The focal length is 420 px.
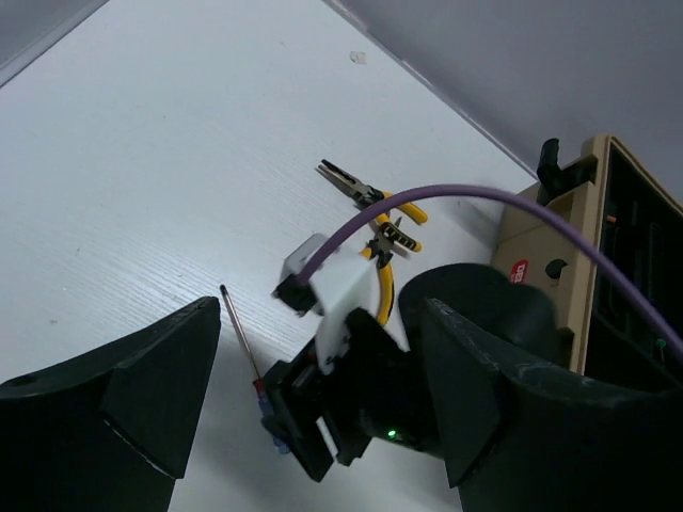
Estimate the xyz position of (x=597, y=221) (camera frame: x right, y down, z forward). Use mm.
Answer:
(296, -43, 466)

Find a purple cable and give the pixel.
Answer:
(459, 191)

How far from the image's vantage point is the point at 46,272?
35.0 cm

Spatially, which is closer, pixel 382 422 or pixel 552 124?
pixel 382 422

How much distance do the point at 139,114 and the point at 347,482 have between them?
0.433 metres

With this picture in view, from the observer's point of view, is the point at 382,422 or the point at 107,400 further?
the point at 382,422

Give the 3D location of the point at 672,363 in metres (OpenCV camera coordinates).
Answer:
(0.410, 0.125, 0.501)

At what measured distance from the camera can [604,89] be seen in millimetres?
605

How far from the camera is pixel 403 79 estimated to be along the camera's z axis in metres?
0.658

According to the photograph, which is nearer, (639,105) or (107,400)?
(107,400)

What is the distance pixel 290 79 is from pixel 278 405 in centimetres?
43.2

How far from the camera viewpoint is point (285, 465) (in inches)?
15.53

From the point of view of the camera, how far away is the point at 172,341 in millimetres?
107

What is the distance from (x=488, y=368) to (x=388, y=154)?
536 mm

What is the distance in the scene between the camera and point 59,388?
2.67 inches

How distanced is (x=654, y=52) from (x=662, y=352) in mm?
387

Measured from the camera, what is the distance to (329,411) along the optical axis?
0.271 meters

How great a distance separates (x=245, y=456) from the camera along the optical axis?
1.248 ft
